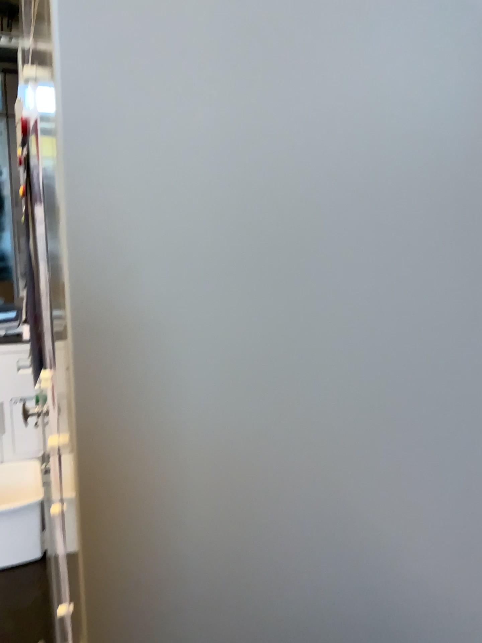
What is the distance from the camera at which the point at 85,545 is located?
0.28 meters

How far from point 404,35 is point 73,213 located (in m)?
0.20

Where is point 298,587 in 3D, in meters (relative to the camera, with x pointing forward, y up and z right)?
(0.33, -0.17, 0.04)

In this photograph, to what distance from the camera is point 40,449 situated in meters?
2.68

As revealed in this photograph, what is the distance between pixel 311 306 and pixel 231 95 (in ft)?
0.38

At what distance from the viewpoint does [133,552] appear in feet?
0.91

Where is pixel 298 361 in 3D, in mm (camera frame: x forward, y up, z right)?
(300, -27, 33)

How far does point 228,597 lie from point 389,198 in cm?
25

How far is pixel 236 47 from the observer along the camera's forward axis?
0.25 meters

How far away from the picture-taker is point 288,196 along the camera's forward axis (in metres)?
0.28

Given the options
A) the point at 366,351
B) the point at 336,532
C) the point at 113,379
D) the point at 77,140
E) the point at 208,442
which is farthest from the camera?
the point at 336,532

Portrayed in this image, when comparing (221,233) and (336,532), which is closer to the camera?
(221,233)

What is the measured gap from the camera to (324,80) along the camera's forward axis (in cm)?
27

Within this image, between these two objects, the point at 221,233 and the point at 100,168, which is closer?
the point at 100,168

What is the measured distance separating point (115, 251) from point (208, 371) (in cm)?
8

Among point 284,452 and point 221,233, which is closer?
point 221,233

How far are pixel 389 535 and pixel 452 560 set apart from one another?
7 cm

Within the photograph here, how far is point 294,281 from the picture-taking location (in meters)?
0.29

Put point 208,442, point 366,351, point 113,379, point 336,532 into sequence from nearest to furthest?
1. point 113,379
2. point 208,442
3. point 366,351
4. point 336,532

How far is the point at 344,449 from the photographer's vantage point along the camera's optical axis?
1.07 ft

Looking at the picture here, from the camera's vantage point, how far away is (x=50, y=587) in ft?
6.77

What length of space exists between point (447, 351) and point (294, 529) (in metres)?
0.15

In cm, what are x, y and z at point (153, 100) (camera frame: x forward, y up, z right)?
(24, 10, -4)
